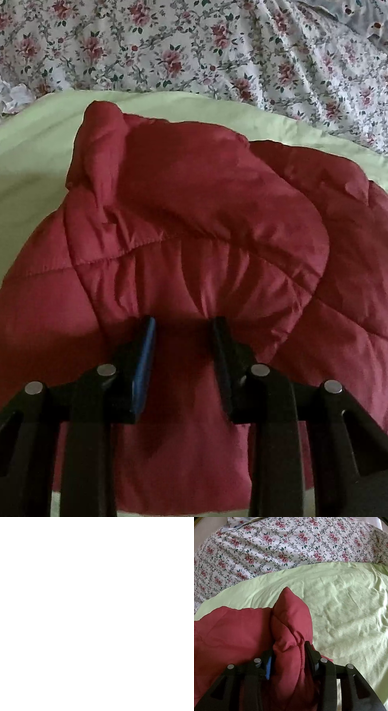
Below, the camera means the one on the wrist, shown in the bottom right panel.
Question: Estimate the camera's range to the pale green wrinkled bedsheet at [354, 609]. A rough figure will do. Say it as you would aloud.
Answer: One hundred eighty-one millimetres.

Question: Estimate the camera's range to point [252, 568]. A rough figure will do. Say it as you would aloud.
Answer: Three hundred forty-eight millimetres.

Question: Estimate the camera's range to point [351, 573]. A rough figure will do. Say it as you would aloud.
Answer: Two hundred sixty-nine millimetres.

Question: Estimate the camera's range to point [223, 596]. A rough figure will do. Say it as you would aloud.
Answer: Three hundred forty-nine millimetres.

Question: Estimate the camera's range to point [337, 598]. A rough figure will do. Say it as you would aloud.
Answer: Two hundred eighteen millimetres.

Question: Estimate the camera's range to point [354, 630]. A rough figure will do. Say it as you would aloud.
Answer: One hundred fifty millimetres.

